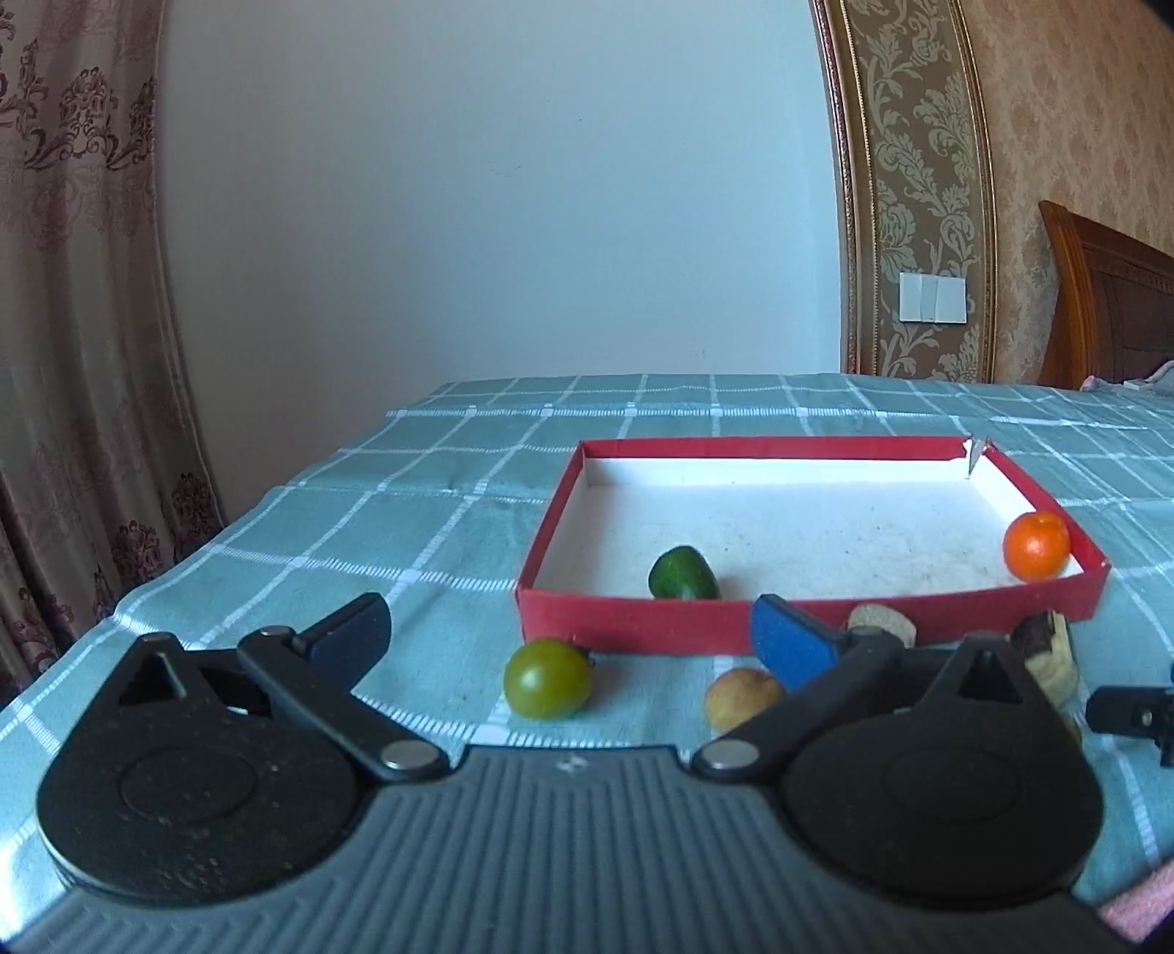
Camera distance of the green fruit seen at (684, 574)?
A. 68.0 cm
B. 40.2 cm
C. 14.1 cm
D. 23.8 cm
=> D.
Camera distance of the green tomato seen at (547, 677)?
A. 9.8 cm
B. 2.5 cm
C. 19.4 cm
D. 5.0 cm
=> C.
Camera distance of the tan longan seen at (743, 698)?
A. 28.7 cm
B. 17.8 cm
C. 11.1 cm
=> B.
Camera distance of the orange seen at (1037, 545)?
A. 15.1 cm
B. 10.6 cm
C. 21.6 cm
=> C.
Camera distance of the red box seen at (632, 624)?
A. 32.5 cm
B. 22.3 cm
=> B.
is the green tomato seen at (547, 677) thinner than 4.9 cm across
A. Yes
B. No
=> A.
